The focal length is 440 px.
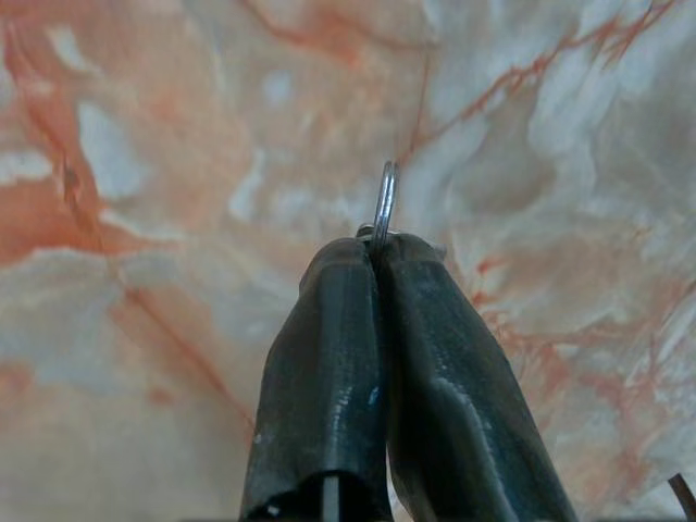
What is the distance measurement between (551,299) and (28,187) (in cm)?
27.5

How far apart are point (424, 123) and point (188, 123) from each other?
0.097 metres

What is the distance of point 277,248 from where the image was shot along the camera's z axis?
188 millimetres

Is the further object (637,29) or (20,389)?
(637,29)

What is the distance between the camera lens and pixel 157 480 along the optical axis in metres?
0.211

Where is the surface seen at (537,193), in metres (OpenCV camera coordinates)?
(0.101, -0.034, 0.232)

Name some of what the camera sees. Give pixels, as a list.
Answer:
- thin metal key ring (384, 201)

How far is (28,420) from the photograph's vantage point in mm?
176

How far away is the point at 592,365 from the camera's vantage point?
0.330 m

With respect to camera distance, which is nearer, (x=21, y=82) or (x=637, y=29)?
(x=21, y=82)

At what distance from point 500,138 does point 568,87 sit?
4.2cm

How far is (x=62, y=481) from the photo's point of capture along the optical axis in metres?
0.193

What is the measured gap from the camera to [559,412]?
0.341 m

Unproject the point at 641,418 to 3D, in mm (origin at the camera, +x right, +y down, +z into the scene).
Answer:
(275, 149, 408)

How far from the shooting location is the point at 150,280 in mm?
173

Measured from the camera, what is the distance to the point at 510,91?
0.199 metres

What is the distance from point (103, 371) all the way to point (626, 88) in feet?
0.921

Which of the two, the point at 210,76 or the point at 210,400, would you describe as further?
the point at 210,400
